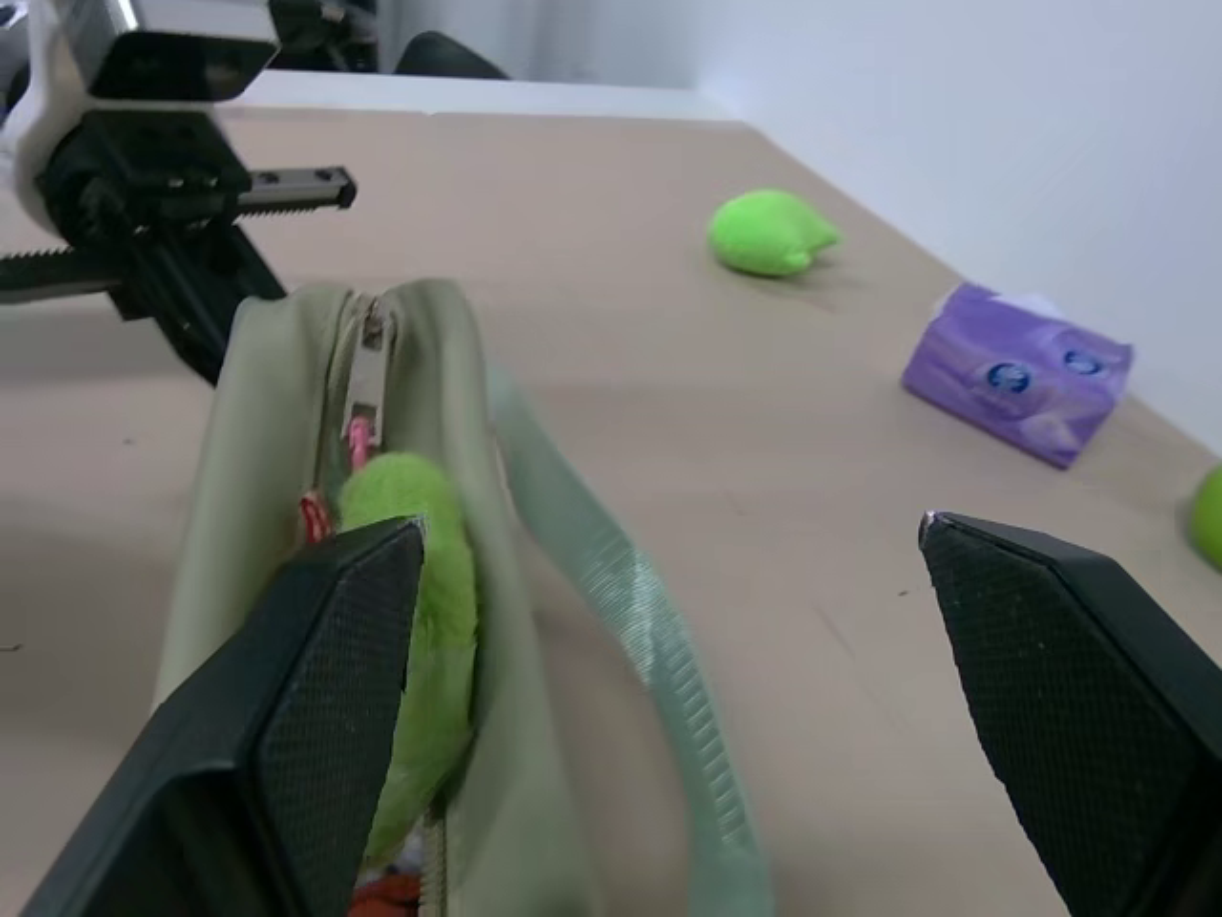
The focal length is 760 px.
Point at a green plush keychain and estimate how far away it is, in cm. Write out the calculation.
Location: (770, 234)
Edges: (733, 199), (803, 270)
Apparent span = √((803 - 733)² + (270 - 199)²) = 100 px
Real span ≈ 7.8 cm
Distance = focal length · real span / apparent span = 760 · 7.8 / 100 = 59.3 cm
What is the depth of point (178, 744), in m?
0.058
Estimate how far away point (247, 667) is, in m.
0.064
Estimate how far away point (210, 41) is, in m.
0.199
